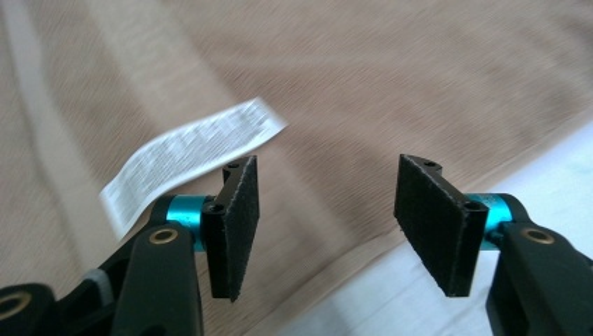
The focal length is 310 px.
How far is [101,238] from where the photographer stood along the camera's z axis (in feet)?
0.459

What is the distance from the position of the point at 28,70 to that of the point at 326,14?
202 millimetres

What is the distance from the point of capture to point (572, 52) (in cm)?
18.6

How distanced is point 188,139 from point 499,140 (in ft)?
0.540

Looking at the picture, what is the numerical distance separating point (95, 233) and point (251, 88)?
110 millimetres

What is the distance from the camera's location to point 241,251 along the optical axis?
0.081 metres

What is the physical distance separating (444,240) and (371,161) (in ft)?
0.265

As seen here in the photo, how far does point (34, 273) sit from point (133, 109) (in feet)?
0.308

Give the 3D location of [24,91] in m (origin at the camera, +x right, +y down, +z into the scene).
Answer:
(-0.169, -0.047, 0.188)

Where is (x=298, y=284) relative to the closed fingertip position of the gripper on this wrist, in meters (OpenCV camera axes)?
(-0.008, 0.042, 0.014)

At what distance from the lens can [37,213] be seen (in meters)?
0.148

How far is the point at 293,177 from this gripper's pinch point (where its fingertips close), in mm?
40

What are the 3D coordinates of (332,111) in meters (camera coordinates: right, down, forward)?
(0.020, -0.031, 0.170)

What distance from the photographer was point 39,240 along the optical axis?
0.141 meters

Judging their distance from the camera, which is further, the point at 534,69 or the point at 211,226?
the point at 534,69

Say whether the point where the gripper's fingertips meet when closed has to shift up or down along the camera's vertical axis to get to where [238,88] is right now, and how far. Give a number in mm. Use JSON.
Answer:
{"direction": "up", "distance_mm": 53}

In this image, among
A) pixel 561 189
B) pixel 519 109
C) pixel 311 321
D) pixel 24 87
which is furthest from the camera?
pixel 24 87

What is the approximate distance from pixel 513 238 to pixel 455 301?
0.071m

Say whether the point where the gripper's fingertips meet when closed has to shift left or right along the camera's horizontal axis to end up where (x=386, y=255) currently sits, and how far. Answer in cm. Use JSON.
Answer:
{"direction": "right", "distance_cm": 3.0}

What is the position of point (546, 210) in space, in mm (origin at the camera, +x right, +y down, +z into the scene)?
(115, 20, 138)

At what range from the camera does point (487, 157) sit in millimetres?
153

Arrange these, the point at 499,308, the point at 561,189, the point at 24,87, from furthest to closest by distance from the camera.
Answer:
1. the point at 24,87
2. the point at 561,189
3. the point at 499,308

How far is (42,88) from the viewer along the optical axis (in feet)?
0.620

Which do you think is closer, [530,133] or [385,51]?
[530,133]

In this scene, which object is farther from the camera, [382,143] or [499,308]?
[382,143]

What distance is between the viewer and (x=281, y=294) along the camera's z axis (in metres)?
0.125

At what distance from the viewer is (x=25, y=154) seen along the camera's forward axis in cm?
16.5
